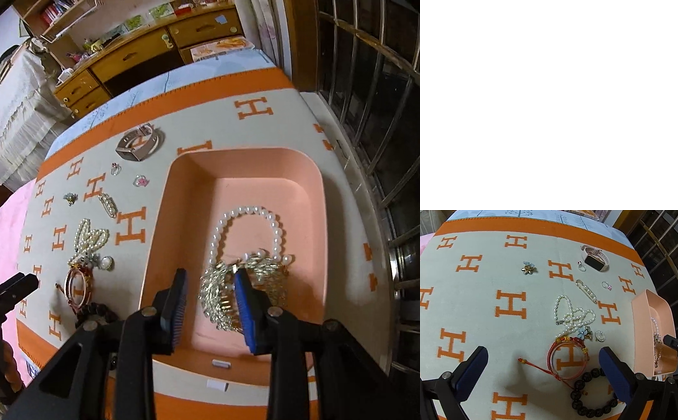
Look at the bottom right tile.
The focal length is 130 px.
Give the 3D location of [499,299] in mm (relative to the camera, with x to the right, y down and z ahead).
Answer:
(-75, -24, 188)

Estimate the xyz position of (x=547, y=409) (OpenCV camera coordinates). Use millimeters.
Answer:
(0, 130, 147)

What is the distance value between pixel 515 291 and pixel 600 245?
27.7 centimetres

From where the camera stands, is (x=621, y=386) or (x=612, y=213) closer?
(x=621, y=386)

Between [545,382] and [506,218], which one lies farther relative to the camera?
[506,218]

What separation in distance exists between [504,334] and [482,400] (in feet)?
0.330

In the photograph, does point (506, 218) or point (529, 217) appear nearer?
point (506, 218)

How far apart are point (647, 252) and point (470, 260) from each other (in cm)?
88.4

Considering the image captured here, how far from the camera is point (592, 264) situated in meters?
0.256

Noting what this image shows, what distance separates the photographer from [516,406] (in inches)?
5.49

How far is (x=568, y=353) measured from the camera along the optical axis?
7.21 inches

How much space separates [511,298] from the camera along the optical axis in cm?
19.3

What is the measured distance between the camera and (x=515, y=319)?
18.3 centimetres

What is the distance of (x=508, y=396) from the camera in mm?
143

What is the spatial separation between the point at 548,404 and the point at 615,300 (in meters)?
0.223

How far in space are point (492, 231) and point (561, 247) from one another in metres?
0.166

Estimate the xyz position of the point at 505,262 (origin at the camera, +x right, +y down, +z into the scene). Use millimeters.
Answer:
(-78, -96, 216)

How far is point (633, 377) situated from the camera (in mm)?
65

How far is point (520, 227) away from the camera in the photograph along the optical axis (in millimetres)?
265

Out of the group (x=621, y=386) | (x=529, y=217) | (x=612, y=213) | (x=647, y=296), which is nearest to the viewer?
(x=621, y=386)

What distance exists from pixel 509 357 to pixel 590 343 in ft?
0.402

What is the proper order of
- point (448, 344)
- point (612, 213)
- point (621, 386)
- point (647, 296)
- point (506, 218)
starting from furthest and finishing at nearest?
point (612, 213) → point (506, 218) → point (647, 296) → point (448, 344) → point (621, 386)

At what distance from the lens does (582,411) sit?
14.6cm
